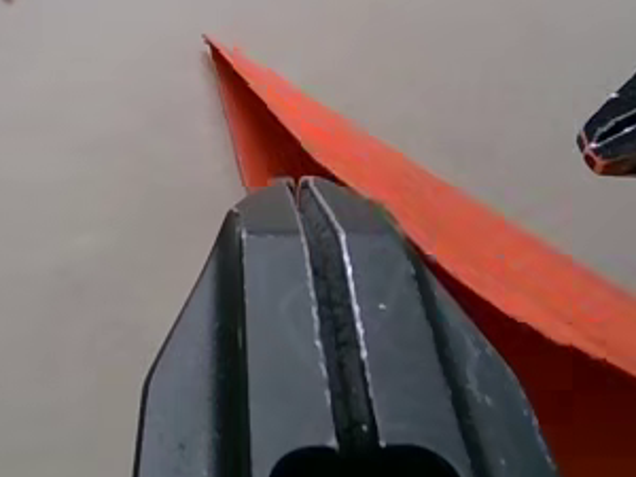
Is the spot at pixel x=34, y=1 set back farther from the camera than the spot at pixel x=469, y=467? Yes or no?
Answer: Yes
depth of the spot at pixel x=306, y=372
Answer: 64 millimeters
Could you estimate how far the spot at pixel x=219, y=306 is from the camera?
Answer: 70 millimeters
depth from camera for the spot at pixel x=340, y=302
Answer: 70 millimeters
How far away does the spot at pixel x=7, y=73 sit from the point where this was shot?
Answer: 188 millimeters
Along the viewing direction, how far away is the spot at pixel x=232, y=56?
Answer: 210 millimeters
